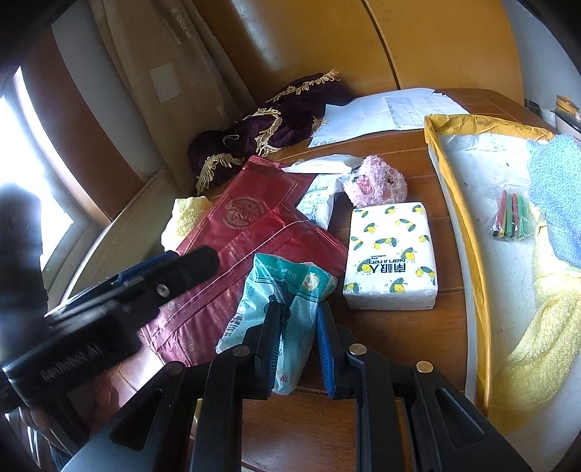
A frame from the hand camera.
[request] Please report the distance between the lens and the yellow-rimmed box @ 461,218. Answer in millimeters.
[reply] Its depth is about 96 millimeters.
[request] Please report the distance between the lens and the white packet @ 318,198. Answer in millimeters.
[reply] Its depth is about 196 millimeters.
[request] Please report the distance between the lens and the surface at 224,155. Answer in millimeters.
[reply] Its depth is about 383 millimeters.
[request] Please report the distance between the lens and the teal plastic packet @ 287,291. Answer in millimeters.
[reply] Its depth is about 124 millimeters.
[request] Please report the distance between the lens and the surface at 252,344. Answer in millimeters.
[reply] Its depth is about 85 millimeters.
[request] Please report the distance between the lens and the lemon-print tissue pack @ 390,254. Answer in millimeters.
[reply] Its depth is about 123 millimeters.
